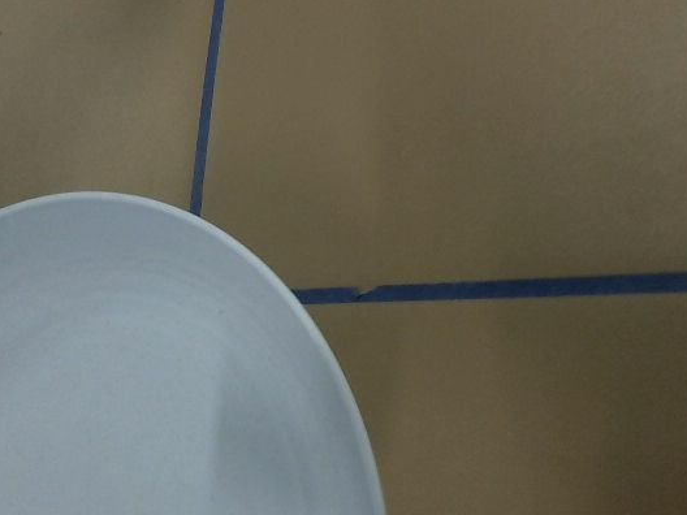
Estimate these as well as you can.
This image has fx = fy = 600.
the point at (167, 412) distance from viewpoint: 191 mm
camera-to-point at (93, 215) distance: 191 mm
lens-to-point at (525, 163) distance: 334 mm
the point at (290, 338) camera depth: 182 mm
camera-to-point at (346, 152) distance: 384 mm
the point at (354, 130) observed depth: 386 mm
